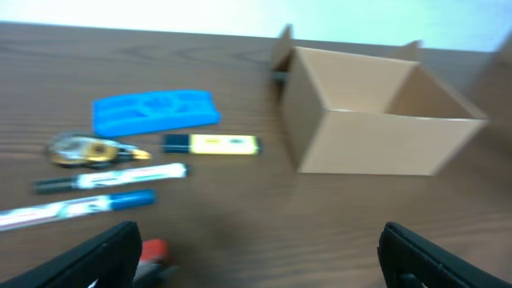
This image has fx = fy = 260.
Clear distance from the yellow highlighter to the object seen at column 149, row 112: 2.3 cm
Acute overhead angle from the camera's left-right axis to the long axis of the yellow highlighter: 9 deg
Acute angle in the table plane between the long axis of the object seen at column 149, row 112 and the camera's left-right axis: 24 deg
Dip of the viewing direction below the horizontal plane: 43 deg
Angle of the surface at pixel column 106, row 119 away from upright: 81 deg
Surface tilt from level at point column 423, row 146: 84 deg
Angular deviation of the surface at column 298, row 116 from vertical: 2 deg
